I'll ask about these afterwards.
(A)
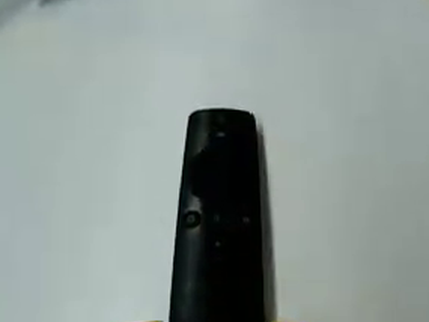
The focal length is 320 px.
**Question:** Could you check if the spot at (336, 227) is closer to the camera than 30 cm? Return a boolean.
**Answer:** True

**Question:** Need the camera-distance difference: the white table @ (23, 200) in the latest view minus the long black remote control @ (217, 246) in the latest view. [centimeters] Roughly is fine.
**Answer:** 7 cm.

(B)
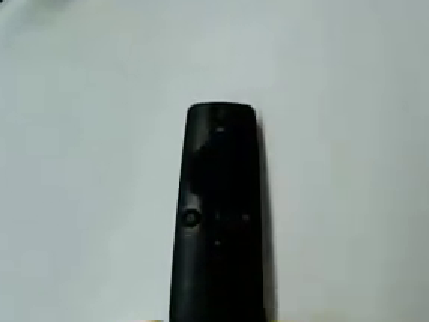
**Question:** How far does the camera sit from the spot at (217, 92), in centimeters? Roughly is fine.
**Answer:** 20 cm.

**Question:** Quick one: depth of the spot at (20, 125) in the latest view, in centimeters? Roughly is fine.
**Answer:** 26 cm.

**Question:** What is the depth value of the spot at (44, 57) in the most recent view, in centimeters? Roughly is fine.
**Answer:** 31 cm.

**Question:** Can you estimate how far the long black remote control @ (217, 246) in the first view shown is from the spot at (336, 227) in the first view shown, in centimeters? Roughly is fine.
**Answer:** 6 cm.

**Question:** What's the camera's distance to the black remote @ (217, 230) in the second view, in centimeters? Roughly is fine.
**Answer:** 13 cm.

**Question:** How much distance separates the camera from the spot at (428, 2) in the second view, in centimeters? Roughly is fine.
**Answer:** 20 cm.

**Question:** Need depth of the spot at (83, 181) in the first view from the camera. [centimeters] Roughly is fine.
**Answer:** 19 cm.

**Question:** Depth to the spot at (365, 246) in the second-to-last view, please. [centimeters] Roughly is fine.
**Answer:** 14 cm.

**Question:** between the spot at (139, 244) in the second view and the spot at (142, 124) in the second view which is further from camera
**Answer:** The spot at (142, 124) in the second view.

